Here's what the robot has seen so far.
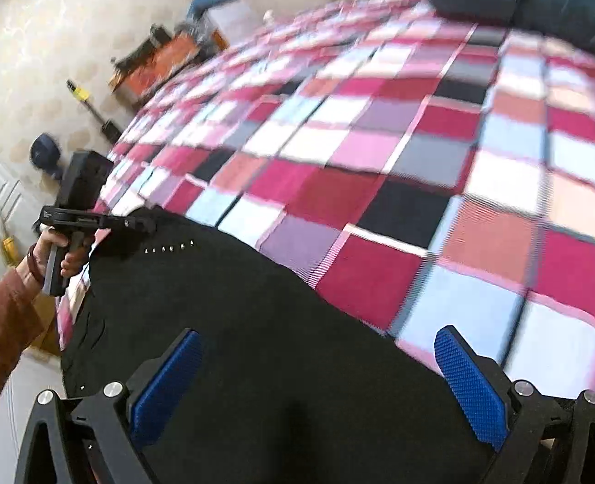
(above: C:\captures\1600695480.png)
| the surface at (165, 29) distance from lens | 1.399 metres |
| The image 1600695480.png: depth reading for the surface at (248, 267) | 0.224 metres |
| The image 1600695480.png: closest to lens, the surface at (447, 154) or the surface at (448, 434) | the surface at (448, 434) |
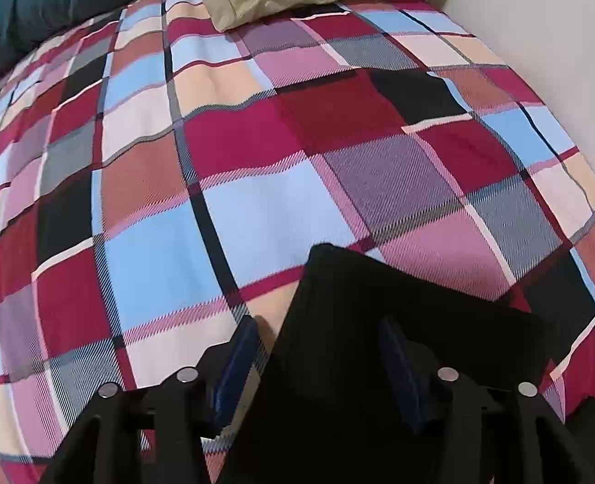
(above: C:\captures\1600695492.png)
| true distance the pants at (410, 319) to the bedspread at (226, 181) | 0.118 metres |
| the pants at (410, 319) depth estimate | 0.120 metres |
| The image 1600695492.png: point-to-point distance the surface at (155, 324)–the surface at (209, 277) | 0.037 metres |
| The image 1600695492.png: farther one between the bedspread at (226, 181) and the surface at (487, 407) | the bedspread at (226, 181) |
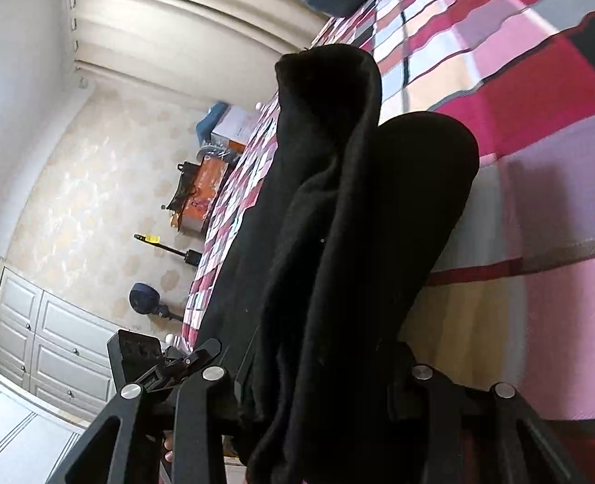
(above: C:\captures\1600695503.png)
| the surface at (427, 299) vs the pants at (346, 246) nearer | the pants at (346, 246) |
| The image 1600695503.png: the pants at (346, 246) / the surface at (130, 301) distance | 2.236 metres |
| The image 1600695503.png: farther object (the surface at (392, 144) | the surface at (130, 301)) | the surface at (130, 301) |
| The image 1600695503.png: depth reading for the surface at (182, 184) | 2.055 metres |
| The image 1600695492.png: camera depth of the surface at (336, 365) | 0.114 metres |
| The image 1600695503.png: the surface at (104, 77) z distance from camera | 1.819 metres |
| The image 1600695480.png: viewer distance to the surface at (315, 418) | 0.136 metres |
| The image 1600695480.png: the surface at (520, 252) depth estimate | 0.144 metres |
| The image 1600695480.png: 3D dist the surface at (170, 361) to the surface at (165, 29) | 2.221 metres |
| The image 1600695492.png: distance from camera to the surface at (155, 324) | 0.123 metres |
